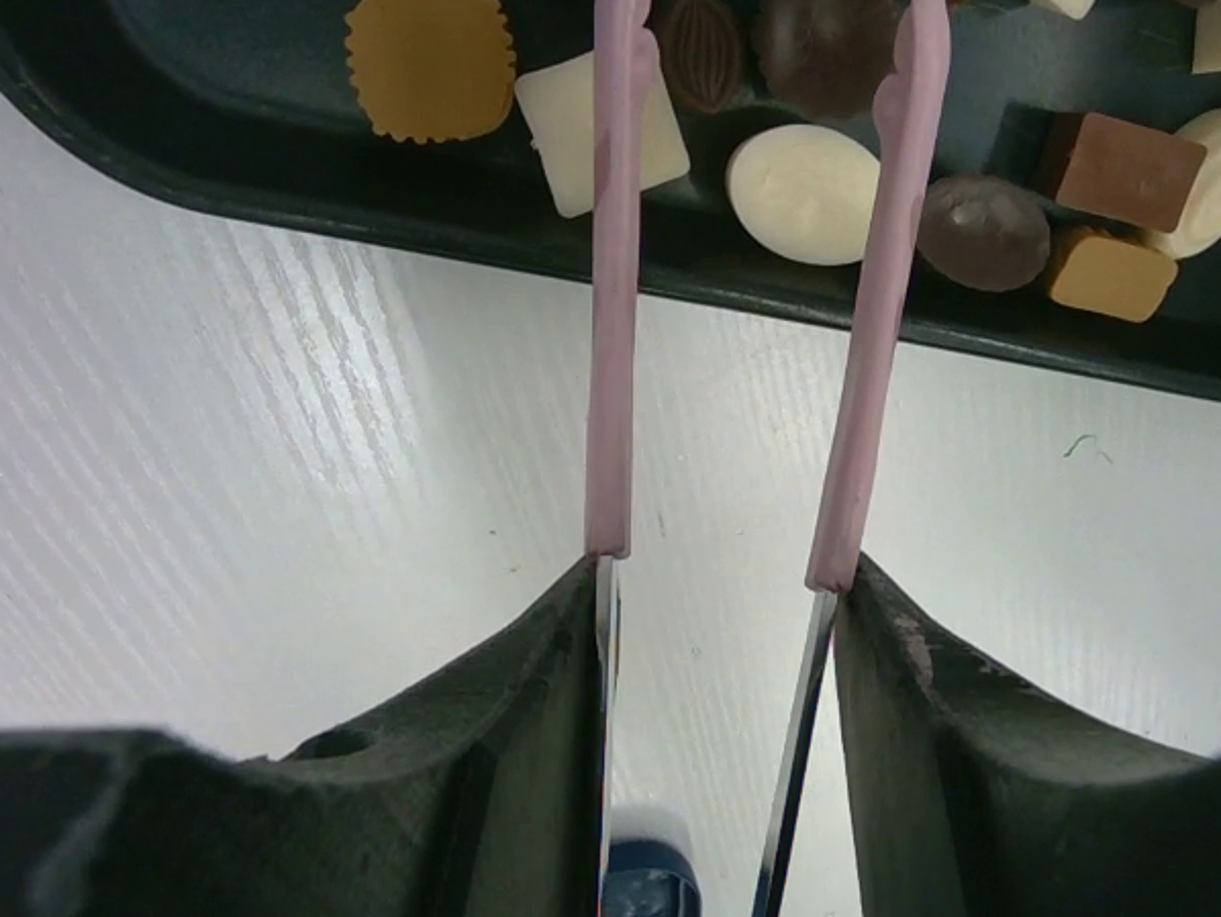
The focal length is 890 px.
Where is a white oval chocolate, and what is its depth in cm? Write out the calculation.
Position in the image: (803, 174)
Edge pixels: (788, 258), (810, 125)
Size in pixels = √((810 - 788)² + (258 - 125)²) = 135 px
True size ≈ 2.7 cm
Distance = focal length · true size / size in pixels = 890 · 2.7 / 135 = 17.8 cm
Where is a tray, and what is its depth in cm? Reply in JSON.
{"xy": [166, 56], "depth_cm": 15.5}
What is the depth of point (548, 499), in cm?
21.6
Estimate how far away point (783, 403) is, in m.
0.222
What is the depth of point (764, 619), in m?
0.251
